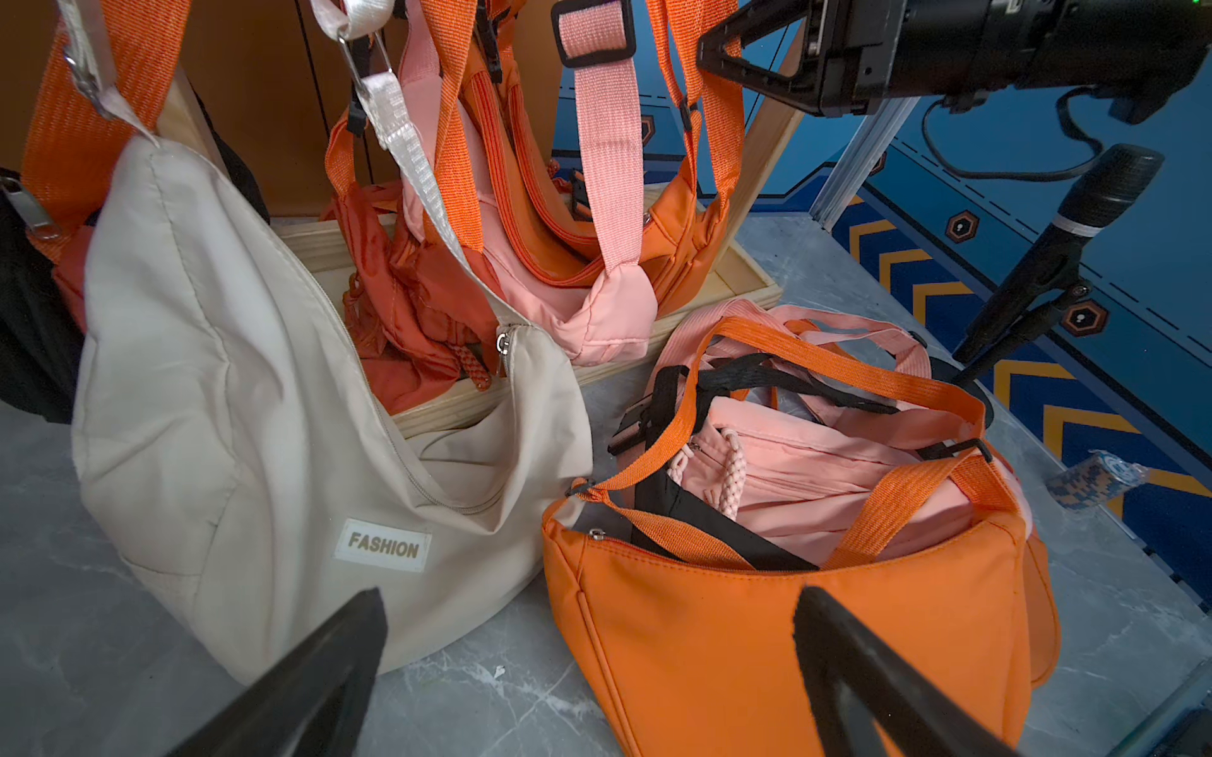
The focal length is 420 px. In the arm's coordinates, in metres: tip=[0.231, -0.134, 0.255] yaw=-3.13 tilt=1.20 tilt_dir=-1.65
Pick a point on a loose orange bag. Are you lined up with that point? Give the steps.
Loose orange bag: at (689, 623)
Spot straight below the gripper: (509, 713)
Offset right in the picture ≈ 0.088 m
Offset up in the picture ≈ 0.032 m
Picture right, in the arm's axes = (cos(yaw), sin(yaw)) = (cos(-3.13), sin(-3.13)) = (-1.000, -0.012)
Picture up, in the arm's axes = (-sin(yaw), cos(yaw)) = (0.012, -1.000)
Move = offset right × picture right + offset up × picture up = 0.088 × (-1.000, -0.012) + 0.032 × (0.012, -1.000) = (-0.088, -0.033) m
Target = tip + move = (0.231, -0.134) + (-0.088, -0.033) = (0.143, -0.167) m
Distance to move = √((-0.088)² + (-0.033)²) = 0.094 m
Lined up (within 0.02 m)? 0.094 ≥ 0.02, so no
